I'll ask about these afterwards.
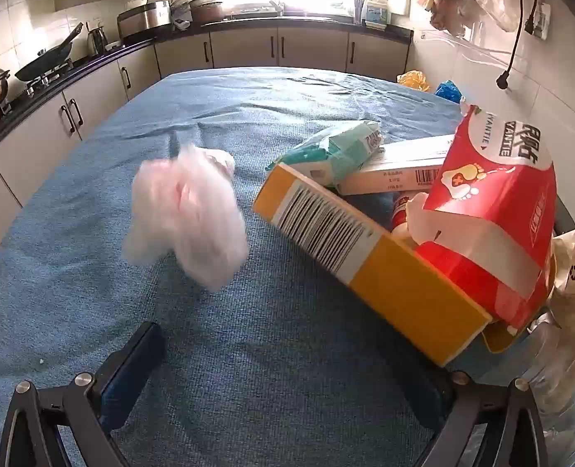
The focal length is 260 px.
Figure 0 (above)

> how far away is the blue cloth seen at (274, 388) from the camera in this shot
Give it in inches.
3.6 inches
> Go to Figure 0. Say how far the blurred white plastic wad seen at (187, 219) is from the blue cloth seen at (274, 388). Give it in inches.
3.1 inches
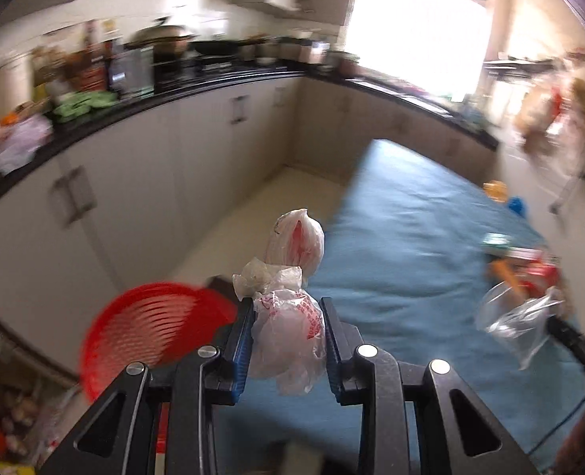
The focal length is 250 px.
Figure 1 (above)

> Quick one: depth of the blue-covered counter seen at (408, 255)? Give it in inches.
11.3 inches
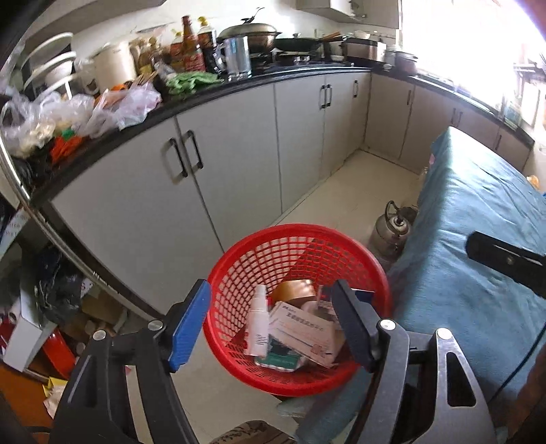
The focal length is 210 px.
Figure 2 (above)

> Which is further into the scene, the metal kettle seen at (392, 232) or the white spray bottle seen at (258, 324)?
the metal kettle
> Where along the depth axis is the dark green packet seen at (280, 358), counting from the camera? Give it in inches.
9.2 inches
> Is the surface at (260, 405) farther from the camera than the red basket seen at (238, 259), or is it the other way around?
the surface at (260, 405)
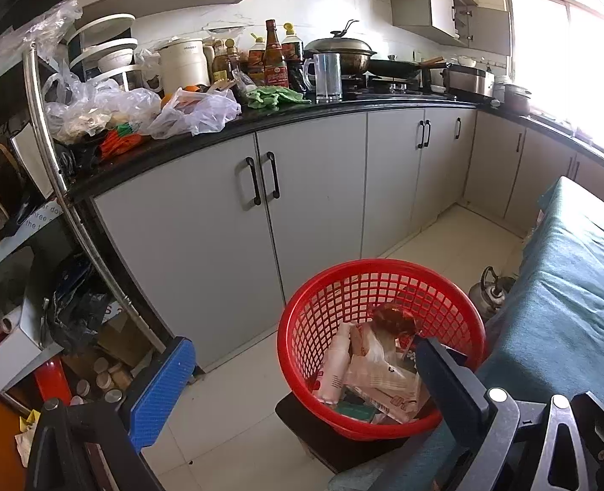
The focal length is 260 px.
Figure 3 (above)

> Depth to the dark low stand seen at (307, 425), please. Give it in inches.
11.6 inches
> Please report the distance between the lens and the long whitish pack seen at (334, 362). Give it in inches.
10.1 inches
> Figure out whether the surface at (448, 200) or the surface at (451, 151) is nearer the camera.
the surface at (451, 151)
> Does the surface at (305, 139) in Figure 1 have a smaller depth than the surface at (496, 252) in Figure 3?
no
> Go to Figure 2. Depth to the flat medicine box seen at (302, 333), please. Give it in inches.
9.3 inches
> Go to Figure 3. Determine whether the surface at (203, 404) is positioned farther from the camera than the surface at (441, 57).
no
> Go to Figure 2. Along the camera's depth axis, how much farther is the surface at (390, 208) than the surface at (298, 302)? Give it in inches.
31.7 inches
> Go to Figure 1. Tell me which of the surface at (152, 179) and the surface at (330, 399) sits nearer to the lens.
the surface at (330, 399)
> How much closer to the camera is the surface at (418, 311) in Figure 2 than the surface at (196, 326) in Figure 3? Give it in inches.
23.1 inches
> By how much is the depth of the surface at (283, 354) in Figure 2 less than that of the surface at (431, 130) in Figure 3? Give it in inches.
30.2 inches
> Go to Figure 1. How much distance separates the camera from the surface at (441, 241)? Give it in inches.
12.9 inches
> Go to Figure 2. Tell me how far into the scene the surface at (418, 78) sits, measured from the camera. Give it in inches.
41.8 inches
